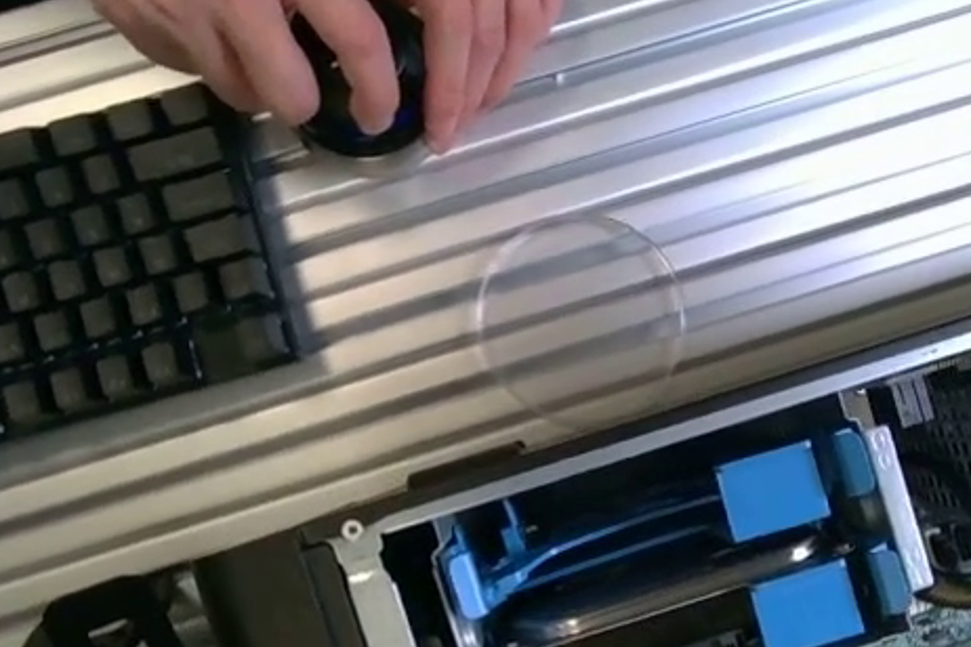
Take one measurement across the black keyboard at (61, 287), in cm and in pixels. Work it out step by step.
Actual size ~ 12.0 cm
Edge pixels: (21, 130), (94, 415)
Size in the image = sqrt((94 - 21)**2 + (415 - 130)**2) = 294 px
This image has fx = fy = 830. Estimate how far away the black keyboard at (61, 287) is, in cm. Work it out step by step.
Depth = focal length * actual size / size in the image = 830 * 12.0 / 294 = 33.9 cm
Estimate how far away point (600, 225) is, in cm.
37.7
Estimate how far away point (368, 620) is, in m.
0.199
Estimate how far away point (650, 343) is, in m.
0.377
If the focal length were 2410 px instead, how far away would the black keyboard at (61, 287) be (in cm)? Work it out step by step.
Depth = focal length * actual size / size in the image = 2410 * 12.0 / 294 = 98.4 cm
